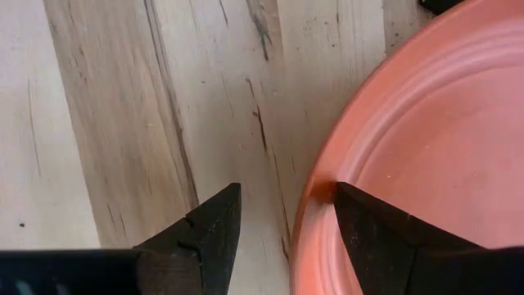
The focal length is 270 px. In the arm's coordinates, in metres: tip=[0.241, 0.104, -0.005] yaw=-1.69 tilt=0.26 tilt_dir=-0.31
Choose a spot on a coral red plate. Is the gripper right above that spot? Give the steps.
Coral red plate: pixel (424, 146)
Where the gripper would land: (292, 192)
Error right in the image ≈ 0.056 m
Error up in the image ≈ 0.019 m
Image right, in the arm's axes = (cos(yaw), sin(yaw)) = (cos(-1.69), sin(-1.69)) = (-0.119, -0.993)
Image up, in the arm's axes = (-sin(yaw), cos(yaw)) = (0.993, -0.119)
Move = error right * image right + error up * image up = 0.056 * (-0.119, -0.993) + 0.019 * (0.993, -0.119) = (0.012, -0.058) m
Target = tip + move = (0.241, 0.104) + (0.012, -0.058) = (0.253, 0.046) m
Length of the move = sqrt(0.012^2 + (-0.058)^2) = 0.059 m
Lined up (within 0.02 m)? 0.059 >= 0.02, so no
